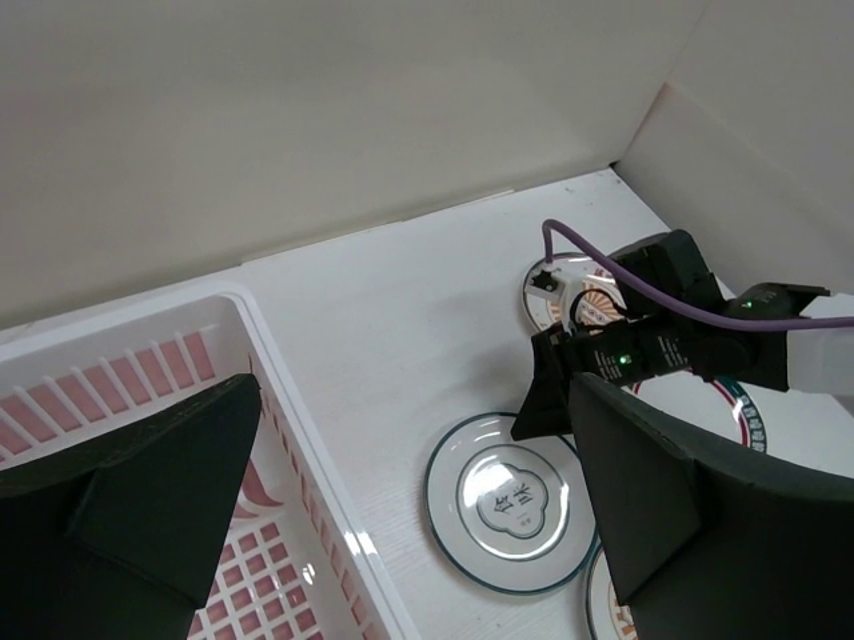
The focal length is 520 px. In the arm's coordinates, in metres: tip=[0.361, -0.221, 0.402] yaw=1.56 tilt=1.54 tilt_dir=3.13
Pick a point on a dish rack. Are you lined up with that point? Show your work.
Dish rack: pixel (300, 574)
Spot straight below the gripper: (363, 573)
Error right in the image ~ -0.049 m
Error up in the image ~ 0.025 m
Image right, in the arm's axes = (cos(yaw), sin(yaw)) = (cos(1.56), sin(1.56)) = (0.011, 1.000)
Image up, in the arm's axes = (-sin(yaw), cos(yaw)) = (-1.000, 0.011)
Move = error right * image right + error up * image up = -0.049 * (0.011, 1.000) + 0.025 * (-1.000, 0.011) = (-0.026, -0.049) m
Target = tip + move = (0.361, -0.221) + (-0.026, -0.049) = (0.335, -0.270) m
Distance to move = sqrt((-0.026)**2 + (-0.049)**2) = 0.055 m
Lined up (within 0.02 m)? 0.055 >= 0.02, so no
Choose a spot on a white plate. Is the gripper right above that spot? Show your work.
White plate: pixel (509, 503)
Spot straight below the gripper: (363, 573)
Error right in the image ~ 0.147 m
Error up in the image ~ 0.102 m
Image right, in the arm's axes = (cos(yaw), sin(yaw)) = (cos(1.56), sin(1.56)) = (0.011, 1.000)
Image up, in the arm's axes = (-sin(yaw), cos(yaw)) = (-1.000, 0.011)
Move = error right * image right + error up * image up = 0.147 * (0.011, 1.000) + 0.102 * (-1.000, 0.011) = (-0.100, 0.148) m
Target = tip + move = (0.361, -0.221) + (-0.100, 0.148) = (0.261, -0.073) m
Distance to move = sqrt((-0.100)**2 + 0.148**2) = 0.179 m
Lined up (within 0.02 m)? 0.179 >= 0.02, so no
